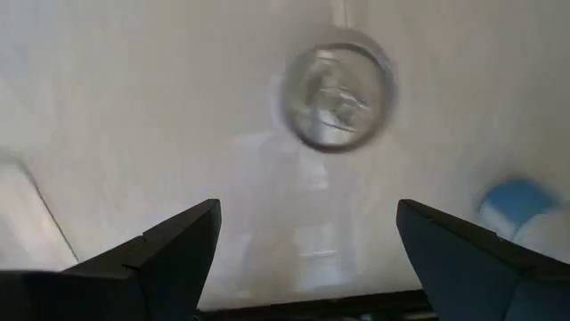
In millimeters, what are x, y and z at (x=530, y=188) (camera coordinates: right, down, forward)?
(229, 24, 268)

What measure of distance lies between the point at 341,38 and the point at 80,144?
0.858 feet

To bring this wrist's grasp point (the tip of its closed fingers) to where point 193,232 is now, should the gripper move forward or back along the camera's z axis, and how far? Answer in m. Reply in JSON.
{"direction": "back", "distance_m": 0.027}

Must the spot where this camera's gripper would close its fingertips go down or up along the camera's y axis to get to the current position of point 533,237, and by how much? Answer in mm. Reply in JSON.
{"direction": "down", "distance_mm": 41}

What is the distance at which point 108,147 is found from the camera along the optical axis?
277mm

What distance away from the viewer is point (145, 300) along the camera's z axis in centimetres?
6.1

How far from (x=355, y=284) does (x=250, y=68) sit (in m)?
0.277

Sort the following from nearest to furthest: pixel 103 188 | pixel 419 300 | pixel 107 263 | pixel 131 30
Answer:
1. pixel 107 263
2. pixel 131 30
3. pixel 103 188
4. pixel 419 300

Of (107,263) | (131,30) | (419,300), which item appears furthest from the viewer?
(419,300)

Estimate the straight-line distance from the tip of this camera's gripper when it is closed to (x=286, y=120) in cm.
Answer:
16.8

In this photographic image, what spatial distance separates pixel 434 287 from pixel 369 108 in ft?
0.651

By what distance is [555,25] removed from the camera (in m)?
0.232

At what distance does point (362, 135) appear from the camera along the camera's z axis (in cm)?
27.2

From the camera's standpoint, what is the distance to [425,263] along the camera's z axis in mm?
89

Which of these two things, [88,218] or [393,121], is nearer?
[393,121]

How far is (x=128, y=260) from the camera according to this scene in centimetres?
6.2

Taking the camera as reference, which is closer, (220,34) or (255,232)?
(220,34)

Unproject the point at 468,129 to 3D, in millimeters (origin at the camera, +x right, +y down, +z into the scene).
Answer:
(170, -32, 269)

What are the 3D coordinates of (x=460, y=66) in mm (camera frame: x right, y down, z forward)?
(149, -83, 246)

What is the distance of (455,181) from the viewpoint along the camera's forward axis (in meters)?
0.292

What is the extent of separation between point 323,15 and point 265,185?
0.536ft

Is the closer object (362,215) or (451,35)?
(451,35)

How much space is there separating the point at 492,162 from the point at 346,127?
15.3 centimetres

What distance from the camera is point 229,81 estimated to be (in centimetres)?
25.2

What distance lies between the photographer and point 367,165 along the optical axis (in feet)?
0.936

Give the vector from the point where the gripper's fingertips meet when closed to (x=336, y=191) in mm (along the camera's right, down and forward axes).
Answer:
(40, 10, 187)

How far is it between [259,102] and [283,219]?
12.8cm
